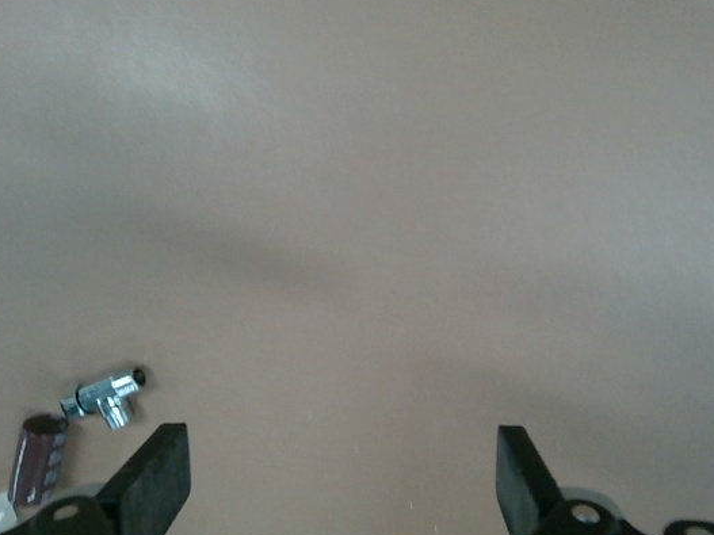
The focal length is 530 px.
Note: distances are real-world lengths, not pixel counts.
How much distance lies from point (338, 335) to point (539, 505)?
27.0 cm

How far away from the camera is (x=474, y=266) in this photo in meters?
0.360

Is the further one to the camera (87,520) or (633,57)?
(633,57)

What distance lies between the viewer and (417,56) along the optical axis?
13.48 inches

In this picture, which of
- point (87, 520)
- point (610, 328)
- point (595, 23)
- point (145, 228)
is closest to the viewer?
point (87, 520)

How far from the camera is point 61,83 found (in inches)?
14.60

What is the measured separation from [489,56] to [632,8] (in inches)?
3.69

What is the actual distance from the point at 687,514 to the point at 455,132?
32.0 cm

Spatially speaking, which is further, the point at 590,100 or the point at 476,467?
the point at 476,467

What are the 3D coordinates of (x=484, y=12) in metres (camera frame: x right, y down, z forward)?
(0.083, -0.166, 0.334)

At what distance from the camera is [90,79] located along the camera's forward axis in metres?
0.368

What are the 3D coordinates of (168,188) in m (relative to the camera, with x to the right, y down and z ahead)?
(-0.133, -0.056, 0.374)

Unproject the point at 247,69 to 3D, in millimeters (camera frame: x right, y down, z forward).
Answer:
(-74, -134, 356)

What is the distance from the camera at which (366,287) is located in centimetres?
37.0

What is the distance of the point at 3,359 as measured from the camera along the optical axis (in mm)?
409

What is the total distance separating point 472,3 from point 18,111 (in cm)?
32.5

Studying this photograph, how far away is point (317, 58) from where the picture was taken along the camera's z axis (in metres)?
0.350

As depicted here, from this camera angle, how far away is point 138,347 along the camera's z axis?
0.396 m

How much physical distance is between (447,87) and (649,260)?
179 mm

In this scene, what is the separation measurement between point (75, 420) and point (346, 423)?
0.687 ft

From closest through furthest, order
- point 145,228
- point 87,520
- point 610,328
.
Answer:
point 87,520 < point 610,328 < point 145,228

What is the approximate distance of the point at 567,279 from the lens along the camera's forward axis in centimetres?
35.4

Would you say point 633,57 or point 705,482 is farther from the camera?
point 705,482
